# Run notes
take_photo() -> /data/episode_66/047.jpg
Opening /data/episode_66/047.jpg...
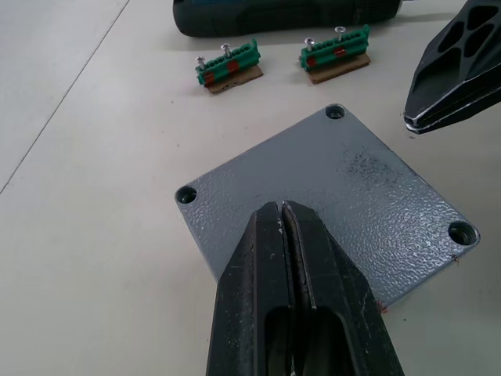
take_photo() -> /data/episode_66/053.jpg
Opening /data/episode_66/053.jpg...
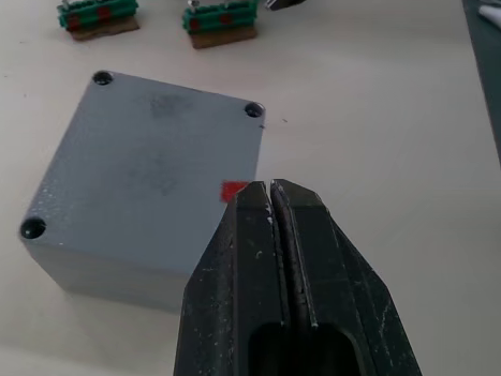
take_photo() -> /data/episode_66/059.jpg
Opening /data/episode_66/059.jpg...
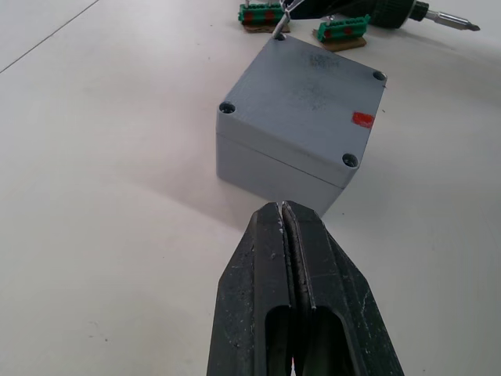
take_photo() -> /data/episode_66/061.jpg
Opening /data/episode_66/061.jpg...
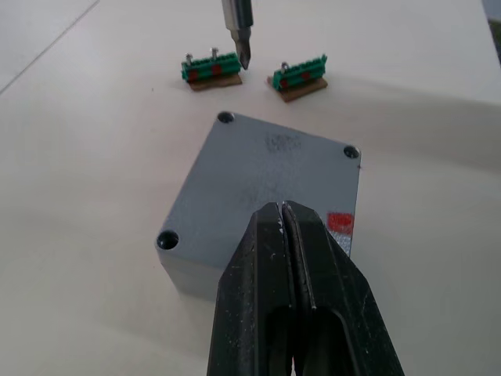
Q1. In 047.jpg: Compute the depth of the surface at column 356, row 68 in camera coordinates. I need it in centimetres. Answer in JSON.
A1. {"result_cm": 20.3}

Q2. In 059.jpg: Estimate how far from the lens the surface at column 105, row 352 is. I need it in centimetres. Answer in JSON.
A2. {"result_cm": 12.5}

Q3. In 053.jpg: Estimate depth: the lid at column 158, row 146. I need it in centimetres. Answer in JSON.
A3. {"result_cm": 14.1}

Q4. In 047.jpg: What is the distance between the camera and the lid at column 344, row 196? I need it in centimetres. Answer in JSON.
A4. {"result_cm": 10.8}

